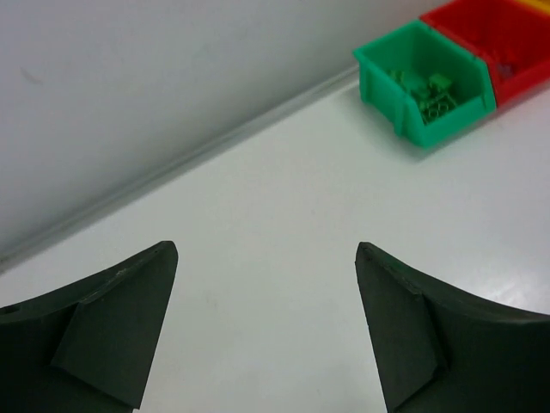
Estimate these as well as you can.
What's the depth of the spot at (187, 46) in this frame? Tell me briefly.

The spot at (187, 46) lies at roughly 19.0 in from the camera.

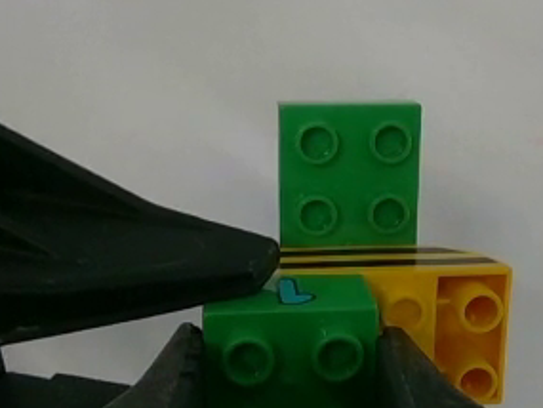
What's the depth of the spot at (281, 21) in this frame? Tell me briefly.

The spot at (281, 21) lies at roughly 16.1 in from the camera.

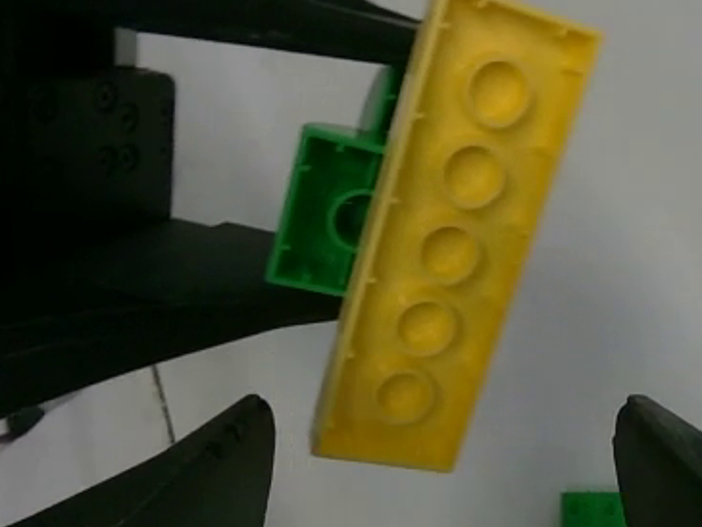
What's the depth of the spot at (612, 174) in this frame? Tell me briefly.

The spot at (612, 174) lies at roughly 15.4 in from the camera.

